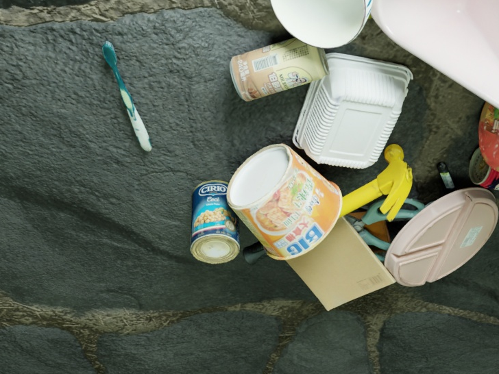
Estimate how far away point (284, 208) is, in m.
0.875
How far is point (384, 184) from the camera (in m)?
0.950
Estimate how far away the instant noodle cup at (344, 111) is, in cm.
87.6
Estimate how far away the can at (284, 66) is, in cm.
79.2
